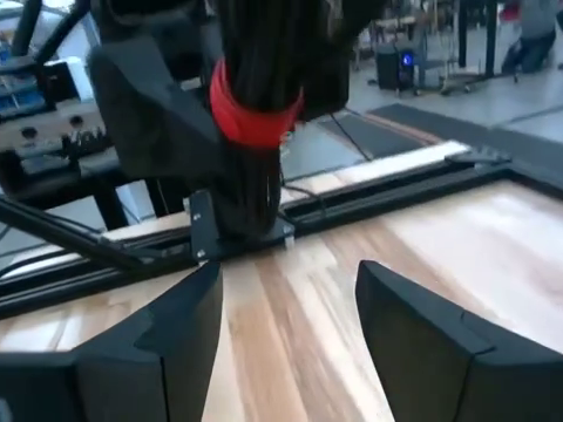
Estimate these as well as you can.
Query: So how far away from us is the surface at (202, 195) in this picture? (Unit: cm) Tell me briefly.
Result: 59.2 centimetres from the camera.
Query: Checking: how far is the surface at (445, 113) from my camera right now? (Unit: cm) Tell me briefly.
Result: 352.7 centimetres from the camera.
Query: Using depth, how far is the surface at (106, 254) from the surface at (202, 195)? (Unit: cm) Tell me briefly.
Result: Roughly 19.7 centimetres in a straight line.
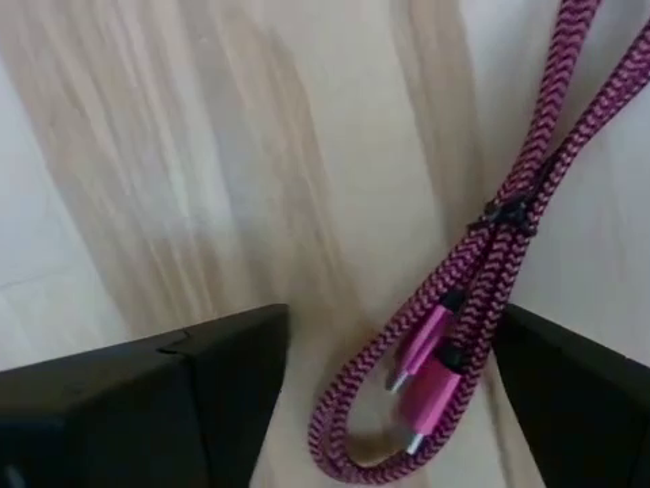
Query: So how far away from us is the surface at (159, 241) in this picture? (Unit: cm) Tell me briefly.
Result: 11.5 centimetres from the camera.
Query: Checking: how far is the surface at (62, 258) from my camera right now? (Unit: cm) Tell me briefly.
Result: 11.7 centimetres from the camera.
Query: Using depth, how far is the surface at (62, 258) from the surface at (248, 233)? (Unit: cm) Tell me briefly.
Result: Roughly 4.9 centimetres in a straight line.
